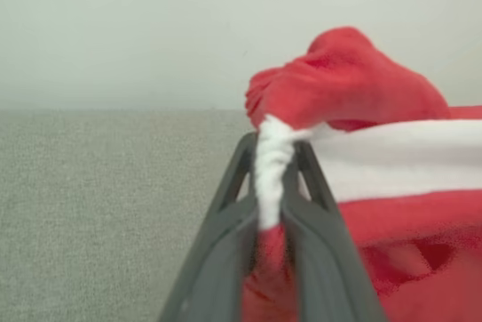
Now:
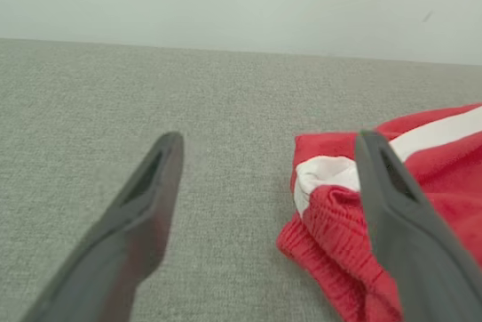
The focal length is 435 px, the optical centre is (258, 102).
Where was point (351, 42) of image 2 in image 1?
[169, 81]
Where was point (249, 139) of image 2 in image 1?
[30, 259]
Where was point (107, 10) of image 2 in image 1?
out of view
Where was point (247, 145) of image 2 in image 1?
[26, 269]
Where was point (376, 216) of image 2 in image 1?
on the gripper
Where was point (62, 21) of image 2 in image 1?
out of view
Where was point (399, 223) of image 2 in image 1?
on the gripper
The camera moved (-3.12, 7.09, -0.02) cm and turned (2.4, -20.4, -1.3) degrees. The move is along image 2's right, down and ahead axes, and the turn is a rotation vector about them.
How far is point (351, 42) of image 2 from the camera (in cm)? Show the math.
In image 1: (169, 81)
Lens distortion: small
With the camera's turn undone = (169, 81) rotated by (-2.4, 20.4, 1.3) degrees = (326, 99)
Shift in y = 99 − 42 = 57 px
Pixels from centre = 99 − 102 = -3 px
Depth = (focal length × move down − pixels from centre × move ahead) ÷ shift = (435 × 7.09 − (-3) × (-0.02)) ÷ 57 = (3084.15 − 0.06) ÷ 57 = 3084.09 ÷ 57 = 54.1 cm
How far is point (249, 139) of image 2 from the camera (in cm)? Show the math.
In image 1: (30, 259)
Lens distortion: small
With the camera's turn undone = (30, 259) rotated by (-2.4, 20.4, 1.3) degrees = (197, 258)
Shift in y = 258 − 139 = 119 px
Pixels from centre = 258 − 102 = 156 px
Depth = (focal length × move down − pixels from centre × move ahead) ÷ shift = (435 × 7.09 − 156 × (-0.02)) ÷ 119 = (3084.15 − (-3.12)) ÷ 119 = 3087.27 ÷ 119 = 25.9 cm
